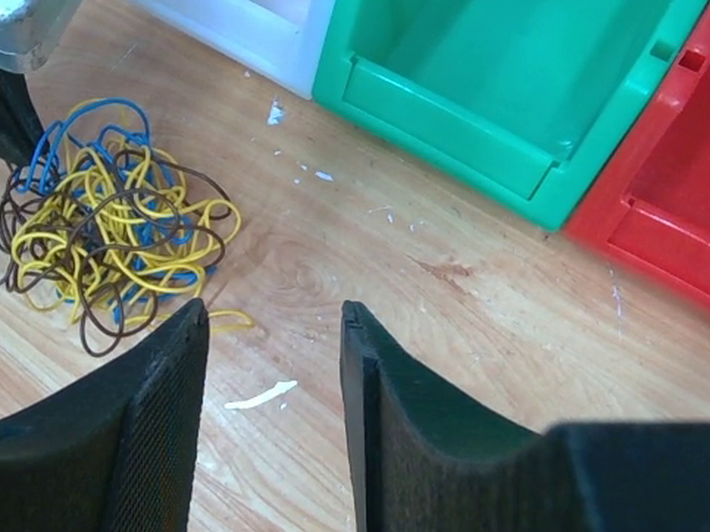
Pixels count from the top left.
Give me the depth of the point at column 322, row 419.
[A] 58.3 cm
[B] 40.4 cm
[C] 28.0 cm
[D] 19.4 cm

C

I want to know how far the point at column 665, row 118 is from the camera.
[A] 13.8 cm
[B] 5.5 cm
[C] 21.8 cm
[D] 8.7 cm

C

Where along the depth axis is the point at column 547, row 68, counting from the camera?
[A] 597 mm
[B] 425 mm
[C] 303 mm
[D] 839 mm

C

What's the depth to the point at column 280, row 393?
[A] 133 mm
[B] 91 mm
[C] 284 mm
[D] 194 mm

C

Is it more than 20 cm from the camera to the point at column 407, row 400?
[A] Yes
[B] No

B

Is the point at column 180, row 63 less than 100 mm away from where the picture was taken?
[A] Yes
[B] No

B

